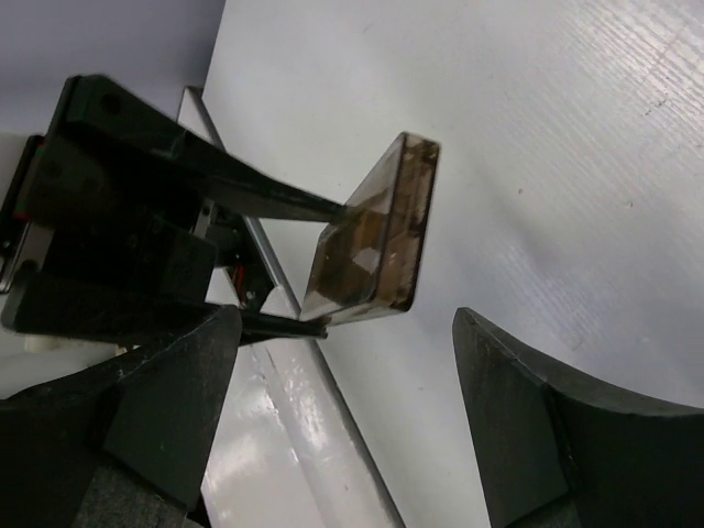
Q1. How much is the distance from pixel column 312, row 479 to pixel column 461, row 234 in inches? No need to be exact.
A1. approx. 14 inches

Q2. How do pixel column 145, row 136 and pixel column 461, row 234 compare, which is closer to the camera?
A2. pixel column 145, row 136

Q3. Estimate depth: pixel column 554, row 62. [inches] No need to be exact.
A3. approx. 10 inches

